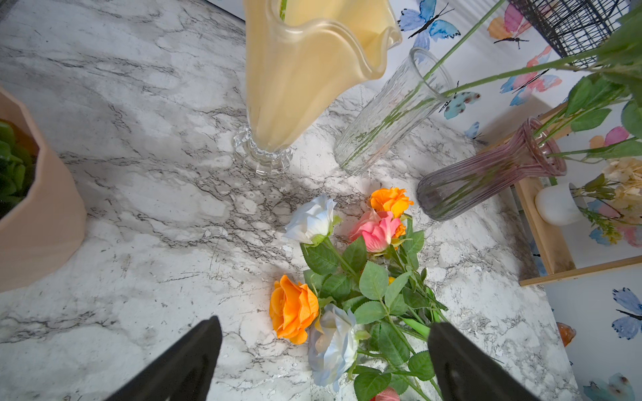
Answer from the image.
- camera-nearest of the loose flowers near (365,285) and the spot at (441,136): The loose flowers near (365,285).
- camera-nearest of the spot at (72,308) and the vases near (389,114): The spot at (72,308).
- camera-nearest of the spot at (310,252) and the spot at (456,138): The spot at (310,252).
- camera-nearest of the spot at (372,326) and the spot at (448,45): The spot at (372,326).
